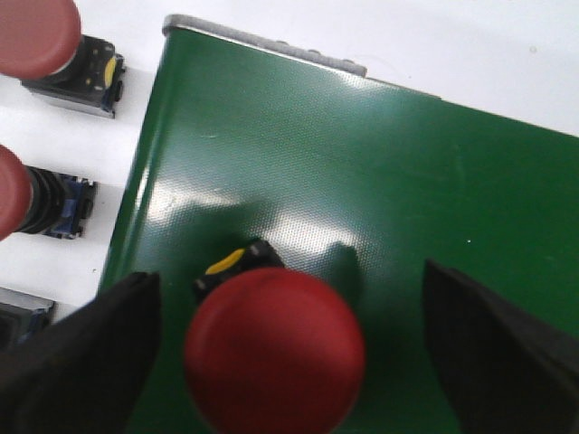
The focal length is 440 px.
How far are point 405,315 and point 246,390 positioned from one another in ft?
0.292

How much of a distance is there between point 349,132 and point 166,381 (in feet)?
0.377

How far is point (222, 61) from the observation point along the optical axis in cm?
17.0

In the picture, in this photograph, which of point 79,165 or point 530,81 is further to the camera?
point 530,81

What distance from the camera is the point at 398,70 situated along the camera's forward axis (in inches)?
9.94

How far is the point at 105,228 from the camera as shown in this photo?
0.228m

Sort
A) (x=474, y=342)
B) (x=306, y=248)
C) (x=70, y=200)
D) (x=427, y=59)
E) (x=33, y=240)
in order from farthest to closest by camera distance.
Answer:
(x=427, y=59), (x=33, y=240), (x=70, y=200), (x=306, y=248), (x=474, y=342)

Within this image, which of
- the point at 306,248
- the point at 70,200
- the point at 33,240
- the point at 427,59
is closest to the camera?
the point at 306,248

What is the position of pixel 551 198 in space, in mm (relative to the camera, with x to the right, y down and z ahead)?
(106, 1, 181)

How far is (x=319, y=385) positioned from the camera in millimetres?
104

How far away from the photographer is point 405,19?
0.255 m

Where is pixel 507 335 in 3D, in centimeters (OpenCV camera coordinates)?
(4.0, 2.6, 8.2)

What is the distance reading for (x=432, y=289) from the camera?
114 millimetres

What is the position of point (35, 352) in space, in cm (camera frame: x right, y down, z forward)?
(-4.0, 2.5, 7.1)

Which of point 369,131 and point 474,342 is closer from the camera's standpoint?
point 474,342

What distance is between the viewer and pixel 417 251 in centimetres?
17.4

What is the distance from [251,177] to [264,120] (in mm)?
23

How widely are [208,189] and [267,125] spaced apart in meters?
0.033

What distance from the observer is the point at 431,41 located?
0.256 meters

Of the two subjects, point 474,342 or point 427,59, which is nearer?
point 474,342

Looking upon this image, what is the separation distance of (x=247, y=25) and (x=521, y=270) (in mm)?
181

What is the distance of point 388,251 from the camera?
0.568ft

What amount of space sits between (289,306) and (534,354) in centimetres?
5.2
